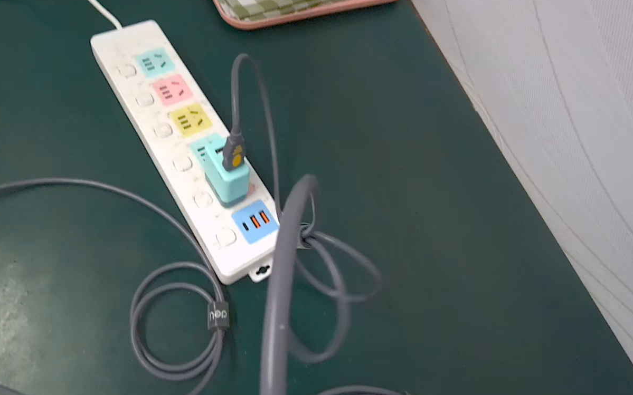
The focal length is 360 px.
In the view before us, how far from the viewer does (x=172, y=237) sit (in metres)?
0.33

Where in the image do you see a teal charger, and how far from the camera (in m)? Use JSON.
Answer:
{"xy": [225, 175], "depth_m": 0.317}

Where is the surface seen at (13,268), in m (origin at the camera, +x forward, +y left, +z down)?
(0.276, 0.267, 0.057)

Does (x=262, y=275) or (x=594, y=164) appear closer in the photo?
(x=262, y=275)

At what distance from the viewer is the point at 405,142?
0.49 meters

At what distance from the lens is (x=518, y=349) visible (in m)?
0.39

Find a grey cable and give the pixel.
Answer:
[278, 305]

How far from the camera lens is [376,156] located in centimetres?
46.4

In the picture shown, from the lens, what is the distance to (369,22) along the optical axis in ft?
1.97

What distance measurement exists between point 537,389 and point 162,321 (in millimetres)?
368

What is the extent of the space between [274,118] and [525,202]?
1.102ft

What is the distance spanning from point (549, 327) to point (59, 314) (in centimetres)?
48.9

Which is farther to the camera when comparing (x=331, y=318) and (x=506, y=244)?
(x=506, y=244)

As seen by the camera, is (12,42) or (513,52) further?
(513,52)

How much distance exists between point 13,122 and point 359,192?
1.261 ft

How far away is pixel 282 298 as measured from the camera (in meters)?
0.09

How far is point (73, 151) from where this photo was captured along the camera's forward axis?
34.6cm

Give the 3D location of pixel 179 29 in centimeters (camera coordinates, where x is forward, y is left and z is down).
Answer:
(47.5, 18.6, -20.9)

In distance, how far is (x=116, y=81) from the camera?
0.37 metres
